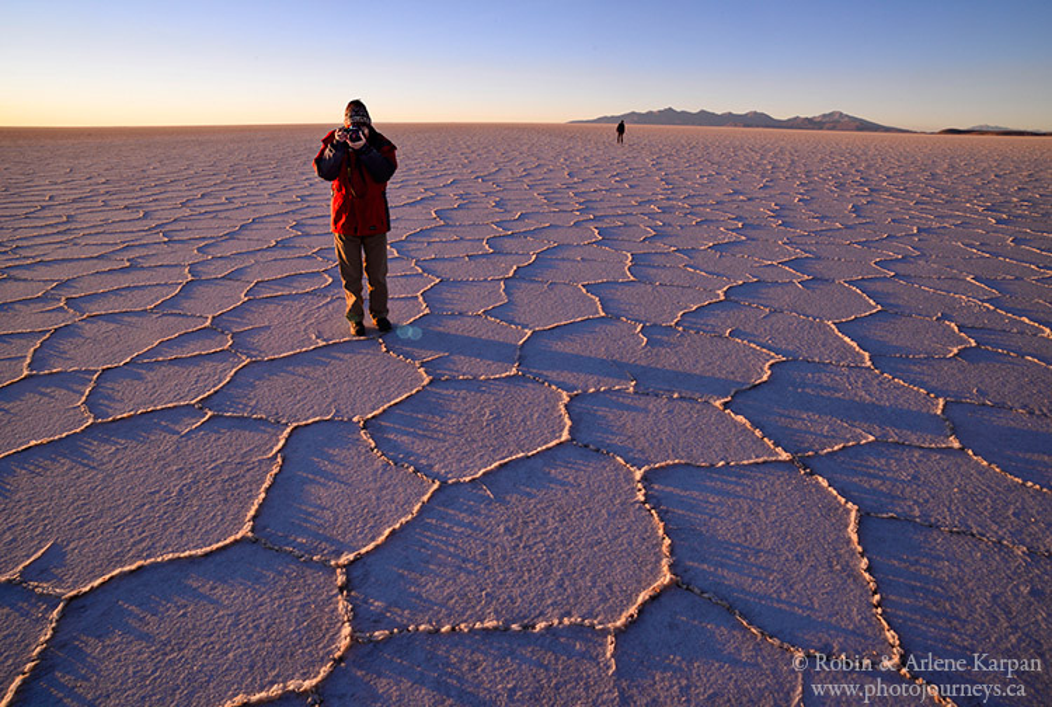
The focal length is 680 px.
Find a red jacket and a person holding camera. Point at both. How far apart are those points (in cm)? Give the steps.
Red jacket: pixel (358, 183), depth ≈ 488.2 cm
Person holding camera: pixel (359, 209), depth ≈ 494.7 cm
Difference across the image ≈ 17.8 cm
Depth difference = 494.7 − 488.2 = 6.5 cm
Distance = √(difference across the image² + depth difference²) = √(17.8² + 6.5²) = 18.9 cm
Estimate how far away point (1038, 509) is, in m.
3.474
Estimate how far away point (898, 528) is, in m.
3.354
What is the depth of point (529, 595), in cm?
300.3
